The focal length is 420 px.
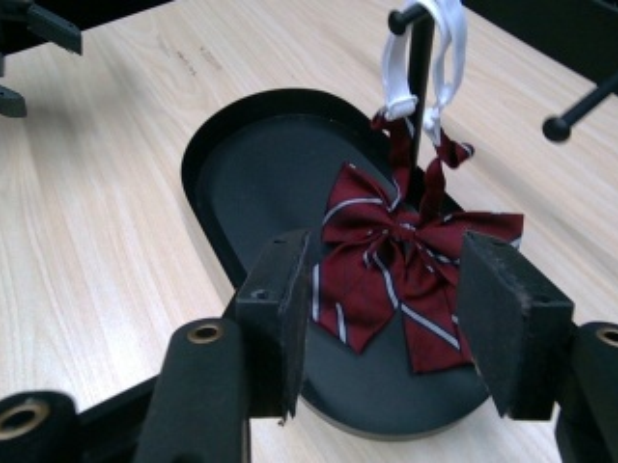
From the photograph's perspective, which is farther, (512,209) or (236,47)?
(236,47)

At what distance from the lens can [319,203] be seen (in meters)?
0.33

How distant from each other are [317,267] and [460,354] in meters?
0.11

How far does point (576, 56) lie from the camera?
136mm

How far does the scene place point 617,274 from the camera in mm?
271

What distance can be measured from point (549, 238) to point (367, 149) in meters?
0.16

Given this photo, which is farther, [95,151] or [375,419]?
[95,151]

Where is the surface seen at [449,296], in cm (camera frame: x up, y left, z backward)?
(-4.0, -8.7, -25.5)

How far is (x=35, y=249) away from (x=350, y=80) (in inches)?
12.17

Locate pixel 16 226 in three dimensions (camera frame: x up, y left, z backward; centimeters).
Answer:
(0.4, 23.2, -35.2)

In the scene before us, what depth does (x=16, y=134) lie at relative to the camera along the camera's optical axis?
41.7 cm

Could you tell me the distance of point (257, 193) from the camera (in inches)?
13.44

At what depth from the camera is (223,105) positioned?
1.356 ft

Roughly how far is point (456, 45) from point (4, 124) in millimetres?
444

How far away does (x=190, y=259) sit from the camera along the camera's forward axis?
31.6 cm

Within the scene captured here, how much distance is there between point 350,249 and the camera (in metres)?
0.29

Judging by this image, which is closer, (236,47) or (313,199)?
(313,199)
